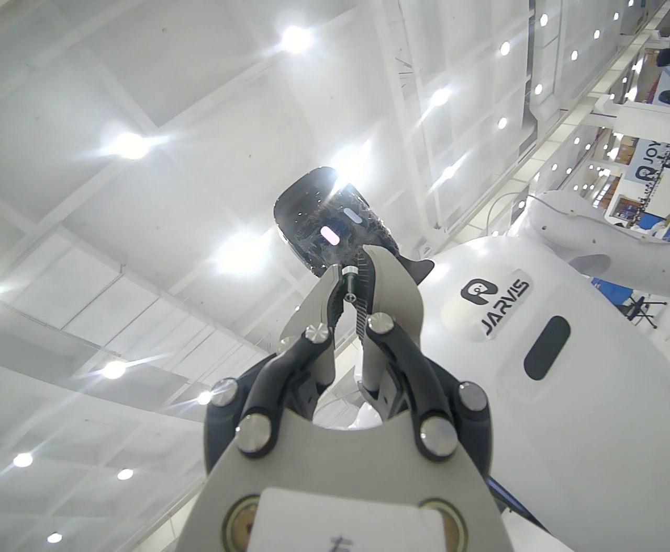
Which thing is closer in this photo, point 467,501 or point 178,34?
point 467,501

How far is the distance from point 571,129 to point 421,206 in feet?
10.56

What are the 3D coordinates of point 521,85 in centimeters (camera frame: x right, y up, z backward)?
(281.9, 285.6, -382.7)

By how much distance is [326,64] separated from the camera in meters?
2.39

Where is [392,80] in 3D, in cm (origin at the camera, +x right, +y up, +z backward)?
(54.3, 205.0, -272.7)

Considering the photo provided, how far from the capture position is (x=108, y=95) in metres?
1.82

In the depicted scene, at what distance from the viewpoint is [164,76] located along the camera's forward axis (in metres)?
1.91

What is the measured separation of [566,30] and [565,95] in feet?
3.61

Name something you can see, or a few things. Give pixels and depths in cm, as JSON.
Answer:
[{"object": "lit ceiling", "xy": [157, 157], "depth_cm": 217.5}]

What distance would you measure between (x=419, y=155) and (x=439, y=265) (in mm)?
3690

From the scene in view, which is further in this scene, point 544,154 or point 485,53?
point 544,154

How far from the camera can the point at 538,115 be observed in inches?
171.51

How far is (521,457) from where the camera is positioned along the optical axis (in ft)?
0.68

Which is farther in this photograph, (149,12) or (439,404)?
(149,12)

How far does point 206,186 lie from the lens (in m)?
2.47

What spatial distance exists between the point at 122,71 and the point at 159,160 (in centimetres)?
71.0

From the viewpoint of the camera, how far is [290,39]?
2.15 meters

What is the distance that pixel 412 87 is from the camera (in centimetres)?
298.4
